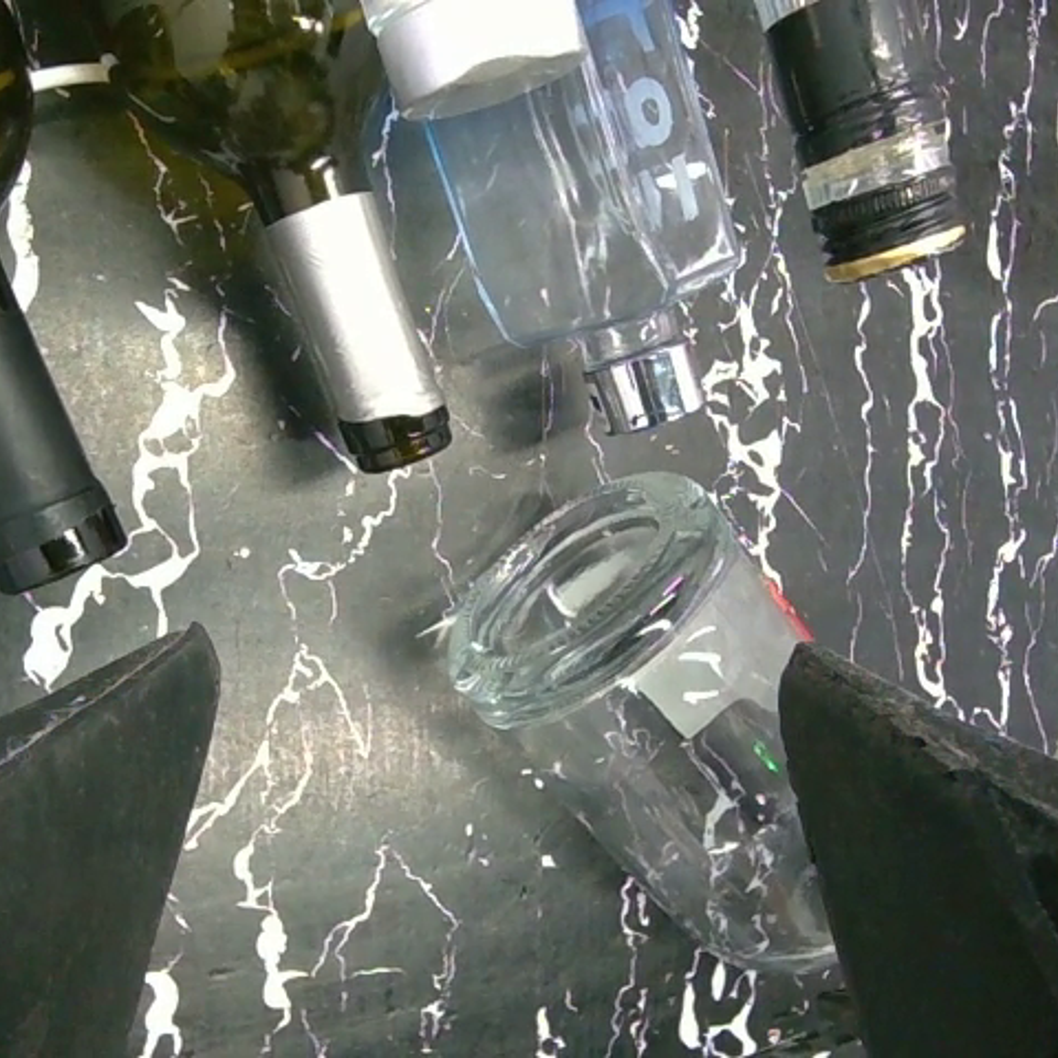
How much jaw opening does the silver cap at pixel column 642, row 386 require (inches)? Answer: 0.8 inches.
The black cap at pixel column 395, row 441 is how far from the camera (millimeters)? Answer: 247 millimeters.
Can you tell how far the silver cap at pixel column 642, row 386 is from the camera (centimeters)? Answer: 28.1 centimeters.
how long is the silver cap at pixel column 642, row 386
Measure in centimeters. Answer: 3.1 centimeters.
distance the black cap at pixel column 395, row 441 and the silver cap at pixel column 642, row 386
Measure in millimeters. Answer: 79 millimeters.
